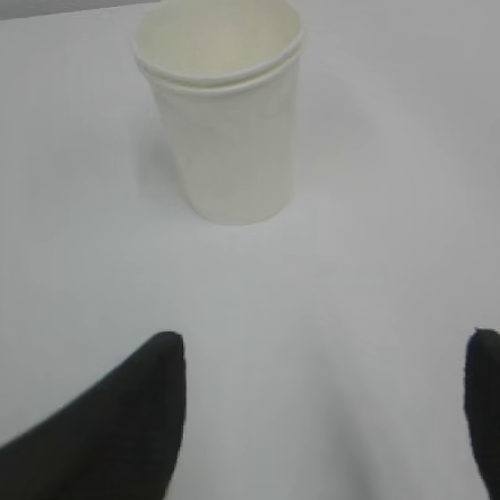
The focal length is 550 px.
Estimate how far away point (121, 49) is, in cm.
38.1
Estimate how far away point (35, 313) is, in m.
0.228
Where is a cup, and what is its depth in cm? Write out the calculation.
Position in the image: (227, 109)
Edges: (155, 100), (295, 109)
Size in pixels = √((295 - 155)² + (109 - 100)²) = 140 px
Real size ≈ 5.6 cm
Distance = focal length × real size / size in pixels = 550 × 5.6 / 140 = 22.0 cm
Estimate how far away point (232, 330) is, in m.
0.222
